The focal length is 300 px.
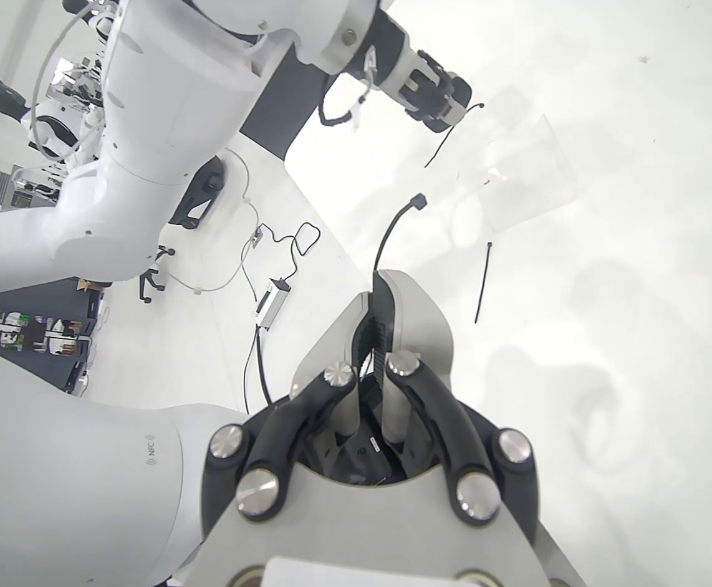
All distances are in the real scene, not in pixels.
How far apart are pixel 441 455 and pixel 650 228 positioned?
332mm

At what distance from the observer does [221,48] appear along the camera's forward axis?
20.3 centimetres

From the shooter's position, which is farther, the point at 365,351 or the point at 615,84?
the point at 615,84

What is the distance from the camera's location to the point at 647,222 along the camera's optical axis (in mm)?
259

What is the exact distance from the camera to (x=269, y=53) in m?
0.222

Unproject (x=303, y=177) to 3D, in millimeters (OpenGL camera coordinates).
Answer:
(-100, 243, -621)

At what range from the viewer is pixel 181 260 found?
2.733 m

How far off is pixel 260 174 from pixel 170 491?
2.220 metres

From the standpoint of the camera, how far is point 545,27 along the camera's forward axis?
363mm

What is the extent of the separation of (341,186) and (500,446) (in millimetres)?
527

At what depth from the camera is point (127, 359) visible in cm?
302.5

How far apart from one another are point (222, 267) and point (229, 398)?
3.111 feet

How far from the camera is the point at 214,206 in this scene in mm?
2559

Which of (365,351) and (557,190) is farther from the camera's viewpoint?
(557,190)

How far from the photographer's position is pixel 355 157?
1.756 feet

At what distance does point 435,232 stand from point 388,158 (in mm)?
173

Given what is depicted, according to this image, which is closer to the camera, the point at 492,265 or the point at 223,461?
the point at 223,461

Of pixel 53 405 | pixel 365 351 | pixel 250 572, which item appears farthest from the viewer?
pixel 53 405

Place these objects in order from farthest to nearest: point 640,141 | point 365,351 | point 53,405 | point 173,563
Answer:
point 173,563 → point 53,405 → point 640,141 → point 365,351

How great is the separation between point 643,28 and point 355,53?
1.111 feet

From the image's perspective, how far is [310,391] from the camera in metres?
0.081

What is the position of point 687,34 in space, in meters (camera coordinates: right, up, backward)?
(0.346, 0.272, -0.259)

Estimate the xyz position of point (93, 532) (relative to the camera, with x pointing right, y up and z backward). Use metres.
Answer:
(-0.260, -0.237, -0.280)
